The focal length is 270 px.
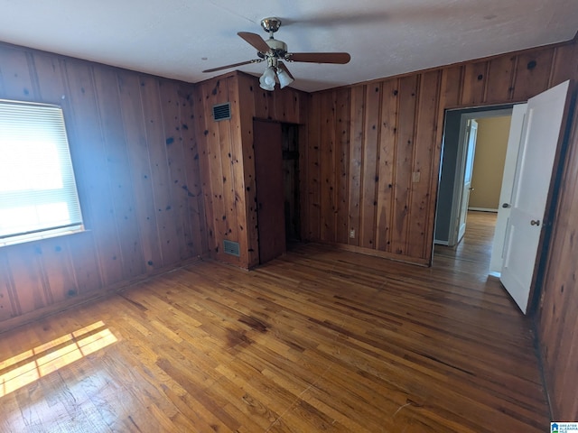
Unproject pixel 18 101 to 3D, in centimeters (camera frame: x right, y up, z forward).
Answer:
(-246, 105, 243)

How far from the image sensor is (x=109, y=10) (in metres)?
1.89

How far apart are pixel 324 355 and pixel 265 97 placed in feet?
10.7

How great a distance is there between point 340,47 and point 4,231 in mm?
3582

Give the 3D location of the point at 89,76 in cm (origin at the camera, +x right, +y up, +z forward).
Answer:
(-214, 151, 287)

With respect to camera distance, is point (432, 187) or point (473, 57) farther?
point (432, 187)

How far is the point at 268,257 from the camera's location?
405cm

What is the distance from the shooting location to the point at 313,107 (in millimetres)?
4492

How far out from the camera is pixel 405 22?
7.03 feet

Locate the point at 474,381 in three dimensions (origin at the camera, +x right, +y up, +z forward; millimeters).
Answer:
(1263, -1122, 1817)

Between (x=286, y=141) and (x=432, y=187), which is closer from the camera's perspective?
(x=432, y=187)

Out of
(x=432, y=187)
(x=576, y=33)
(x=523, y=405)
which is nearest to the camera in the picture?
(x=523, y=405)

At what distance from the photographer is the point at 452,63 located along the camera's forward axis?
3.16 metres

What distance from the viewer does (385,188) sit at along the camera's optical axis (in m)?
4.01

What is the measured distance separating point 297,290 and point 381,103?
286 centimetres

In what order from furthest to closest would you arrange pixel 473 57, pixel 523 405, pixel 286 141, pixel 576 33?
pixel 286 141, pixel 473 57, pixel 576 33, pixel 523 405

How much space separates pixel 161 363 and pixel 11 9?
2.73 metres

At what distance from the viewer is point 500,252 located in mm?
3324

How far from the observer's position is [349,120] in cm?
417

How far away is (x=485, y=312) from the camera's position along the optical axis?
8.55ft

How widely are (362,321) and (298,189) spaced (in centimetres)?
290

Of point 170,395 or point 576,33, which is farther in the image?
point 576,33

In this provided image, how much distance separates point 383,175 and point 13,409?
14.2ft
